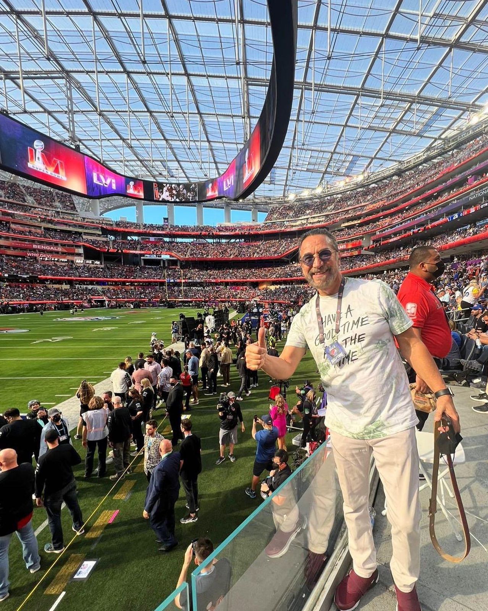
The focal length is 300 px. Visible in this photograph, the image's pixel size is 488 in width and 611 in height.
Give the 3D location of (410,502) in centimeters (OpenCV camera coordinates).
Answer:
(90, 106, 161)

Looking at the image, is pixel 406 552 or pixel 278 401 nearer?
pixel 406 552

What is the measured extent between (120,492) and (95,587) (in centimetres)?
170

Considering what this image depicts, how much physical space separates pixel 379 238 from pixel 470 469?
182ft

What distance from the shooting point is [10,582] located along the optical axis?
3.44 meters

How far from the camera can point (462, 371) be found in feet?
15.4

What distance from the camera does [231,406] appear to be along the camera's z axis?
19.1 feet

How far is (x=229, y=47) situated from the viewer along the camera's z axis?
20.4 meters

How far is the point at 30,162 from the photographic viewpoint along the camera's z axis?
17.0 m

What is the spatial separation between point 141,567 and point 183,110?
3492 centimetres

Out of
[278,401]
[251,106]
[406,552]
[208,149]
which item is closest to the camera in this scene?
[406,552]

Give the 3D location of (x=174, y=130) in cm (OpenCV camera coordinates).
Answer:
(-796, -2000, 3406)

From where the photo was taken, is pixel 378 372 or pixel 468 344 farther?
pixel 468 344

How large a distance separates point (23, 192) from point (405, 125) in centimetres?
7204

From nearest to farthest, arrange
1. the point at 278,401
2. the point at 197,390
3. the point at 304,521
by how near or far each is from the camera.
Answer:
the point at 304,521
the point at 278,401
the point at 197,390

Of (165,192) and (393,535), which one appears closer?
(393,535)

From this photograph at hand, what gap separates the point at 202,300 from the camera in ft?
199

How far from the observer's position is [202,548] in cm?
264

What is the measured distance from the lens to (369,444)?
5.52 ft

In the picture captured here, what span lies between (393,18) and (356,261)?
40.1m

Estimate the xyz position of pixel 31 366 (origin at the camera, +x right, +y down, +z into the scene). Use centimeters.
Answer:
(-962, 274, 1350)

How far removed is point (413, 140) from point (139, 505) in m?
46.2

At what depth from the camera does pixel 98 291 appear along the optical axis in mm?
60156
